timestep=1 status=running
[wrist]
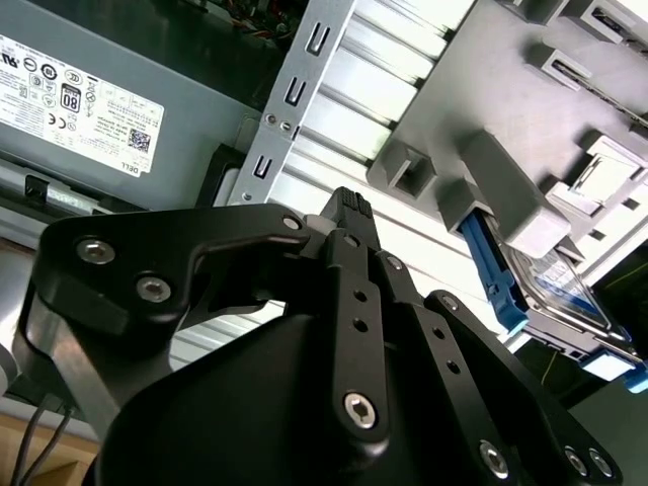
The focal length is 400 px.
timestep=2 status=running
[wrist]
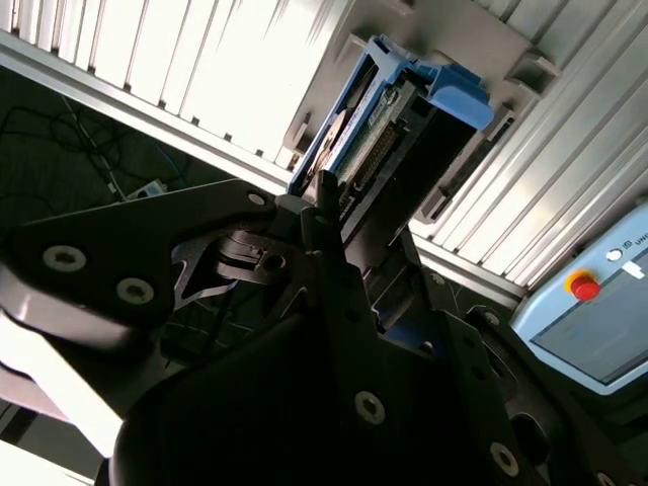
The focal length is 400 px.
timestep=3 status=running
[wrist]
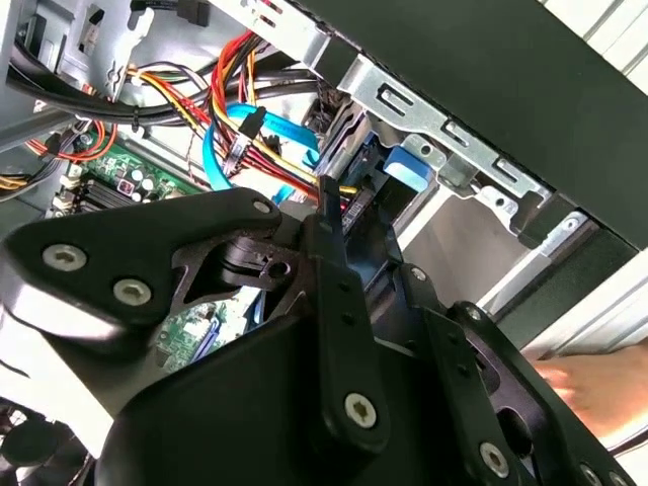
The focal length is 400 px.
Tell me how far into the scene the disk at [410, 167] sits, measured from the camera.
Roughly 14.0 cm
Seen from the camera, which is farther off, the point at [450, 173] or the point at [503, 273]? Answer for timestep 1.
The point at [450, 173]
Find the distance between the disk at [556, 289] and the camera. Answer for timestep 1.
Roughly 28.4 cm
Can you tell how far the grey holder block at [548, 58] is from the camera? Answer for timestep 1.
Roughly 28.1 cm
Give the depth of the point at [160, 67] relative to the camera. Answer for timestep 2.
Roughly 42.5 cm
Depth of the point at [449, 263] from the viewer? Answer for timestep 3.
Roughly 23.4 cm
